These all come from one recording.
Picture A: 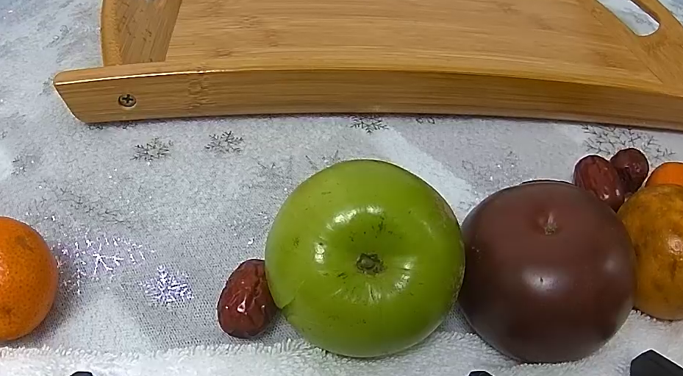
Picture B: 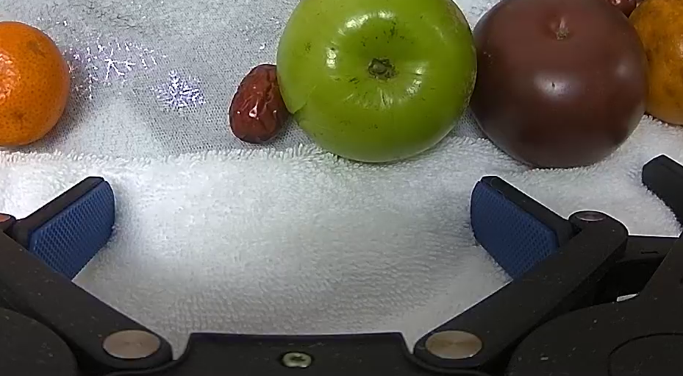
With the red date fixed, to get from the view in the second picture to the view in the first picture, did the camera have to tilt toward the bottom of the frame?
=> no
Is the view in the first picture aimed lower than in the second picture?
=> no
